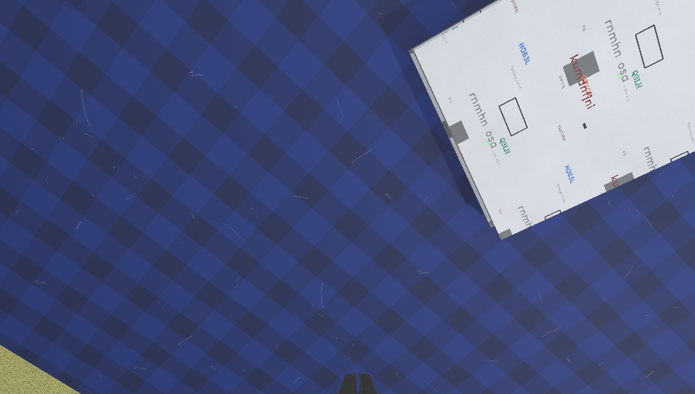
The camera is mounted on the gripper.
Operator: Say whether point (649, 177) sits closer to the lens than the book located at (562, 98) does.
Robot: No
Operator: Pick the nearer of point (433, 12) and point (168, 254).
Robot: Point (433, 12)
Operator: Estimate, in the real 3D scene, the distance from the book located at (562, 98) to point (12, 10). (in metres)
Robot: 0.306 meters
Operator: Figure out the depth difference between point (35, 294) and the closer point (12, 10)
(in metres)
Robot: 0.060 meters
